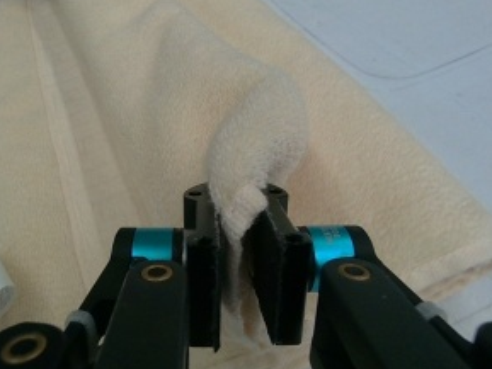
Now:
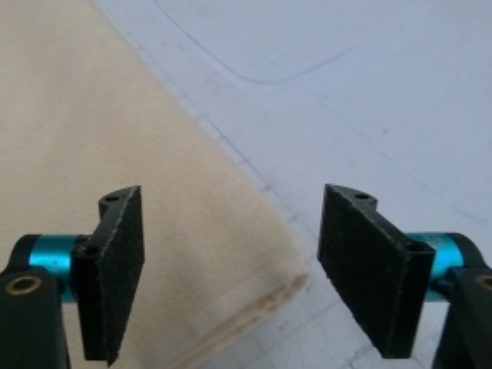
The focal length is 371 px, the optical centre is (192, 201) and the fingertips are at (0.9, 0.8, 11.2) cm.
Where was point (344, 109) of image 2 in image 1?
[482, 108]
